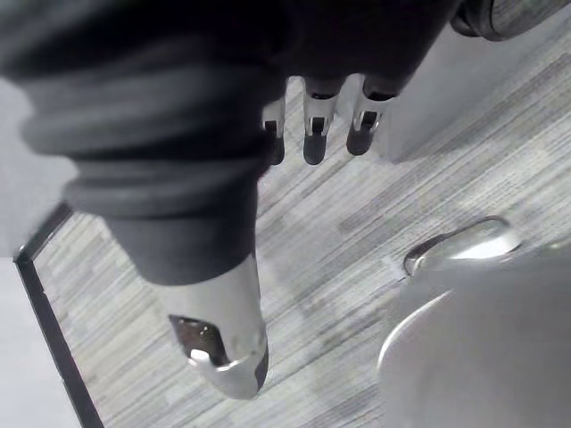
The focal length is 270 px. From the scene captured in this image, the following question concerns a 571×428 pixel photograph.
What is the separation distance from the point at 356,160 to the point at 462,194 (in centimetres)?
22.6

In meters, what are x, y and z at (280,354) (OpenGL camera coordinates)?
(0.004, -0.323, -0.656)

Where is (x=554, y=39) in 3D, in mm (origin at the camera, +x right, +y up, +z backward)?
(551, 365, -518)

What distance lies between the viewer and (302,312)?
644 mm

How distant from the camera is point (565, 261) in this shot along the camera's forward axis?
0.21 meters

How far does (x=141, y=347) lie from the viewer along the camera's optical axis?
0.80m

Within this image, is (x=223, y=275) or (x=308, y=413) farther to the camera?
(x=308, y=413)

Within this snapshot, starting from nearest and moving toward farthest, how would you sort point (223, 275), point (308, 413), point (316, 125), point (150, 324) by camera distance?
point (223, 275)
point (316, 125)
point (308, 413)
point (150, 324)

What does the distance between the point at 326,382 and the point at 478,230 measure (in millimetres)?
459

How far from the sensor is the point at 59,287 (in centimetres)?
96.5

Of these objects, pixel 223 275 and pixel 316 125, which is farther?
pixel 316 125

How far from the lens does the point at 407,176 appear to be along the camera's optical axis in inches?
23.04

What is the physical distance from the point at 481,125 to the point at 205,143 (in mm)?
682

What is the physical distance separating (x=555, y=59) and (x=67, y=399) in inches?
59.46

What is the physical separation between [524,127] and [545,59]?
14.6 cm

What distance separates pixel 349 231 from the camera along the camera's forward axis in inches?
24.31

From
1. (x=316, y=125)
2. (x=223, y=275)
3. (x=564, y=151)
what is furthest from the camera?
(x=564, y=151)

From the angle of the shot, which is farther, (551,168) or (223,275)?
(551,168)

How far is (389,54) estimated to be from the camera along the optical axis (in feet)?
0.21

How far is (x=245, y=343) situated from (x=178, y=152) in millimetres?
53

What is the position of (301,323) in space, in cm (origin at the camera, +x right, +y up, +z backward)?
(5.3, -24.2, -64.3)

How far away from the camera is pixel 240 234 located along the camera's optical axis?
2.42 inches

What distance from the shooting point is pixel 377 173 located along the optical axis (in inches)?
23.86
